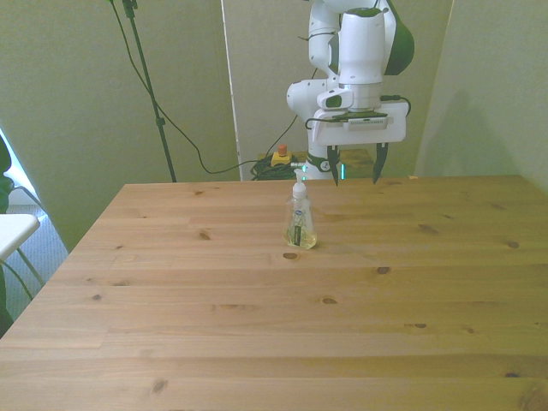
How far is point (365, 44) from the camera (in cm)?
61.0
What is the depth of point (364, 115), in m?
0.677
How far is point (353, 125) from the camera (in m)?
0.702
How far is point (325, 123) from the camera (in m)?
0.699
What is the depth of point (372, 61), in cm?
62.4
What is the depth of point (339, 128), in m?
0.703
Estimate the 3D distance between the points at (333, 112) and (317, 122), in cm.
3.7
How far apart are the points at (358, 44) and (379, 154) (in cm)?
23.2
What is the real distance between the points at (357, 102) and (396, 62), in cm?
14.1
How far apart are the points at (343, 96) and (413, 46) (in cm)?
19.8
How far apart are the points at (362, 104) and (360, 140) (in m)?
0.083
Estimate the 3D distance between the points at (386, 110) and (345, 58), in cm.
13.4
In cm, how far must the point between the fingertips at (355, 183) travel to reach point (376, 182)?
4.5
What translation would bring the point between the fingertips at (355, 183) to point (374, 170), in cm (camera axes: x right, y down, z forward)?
3.9, -2.8, -1.5
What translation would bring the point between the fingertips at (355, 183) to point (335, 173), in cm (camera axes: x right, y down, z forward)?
-5.1, -2.2, -2.2
